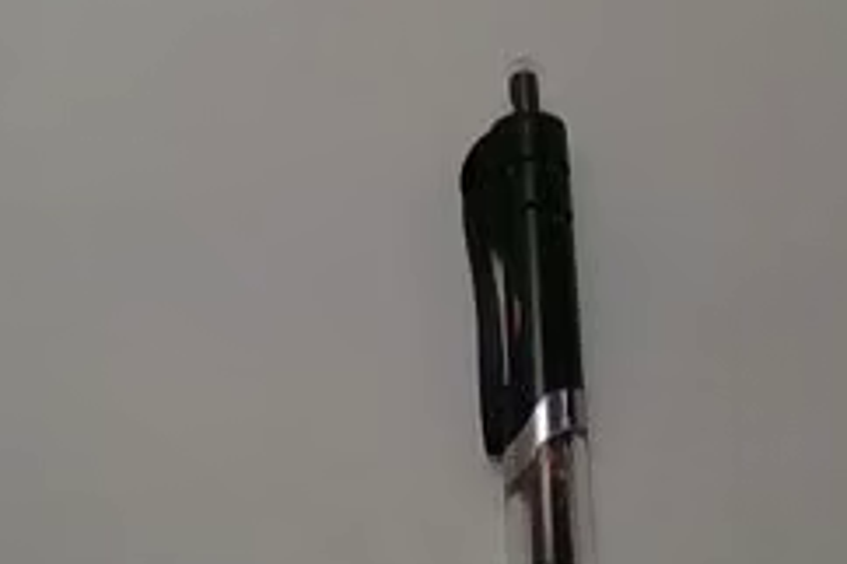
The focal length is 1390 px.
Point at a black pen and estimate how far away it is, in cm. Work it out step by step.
Pixel: (516, 166)
Endpoints: (482, 397), (583, 389)
Apparent span = sqrt((583 - 482)^2 + (397 - 389)^2) = 101 px
Real span ≈ 1.4 cm
Distance from the camera = focal length * real span / apparent span = 1390 * 1.4 / 101 = 19.3 cm
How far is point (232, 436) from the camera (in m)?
0.197
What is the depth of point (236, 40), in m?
0.217
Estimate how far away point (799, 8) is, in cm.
21.7
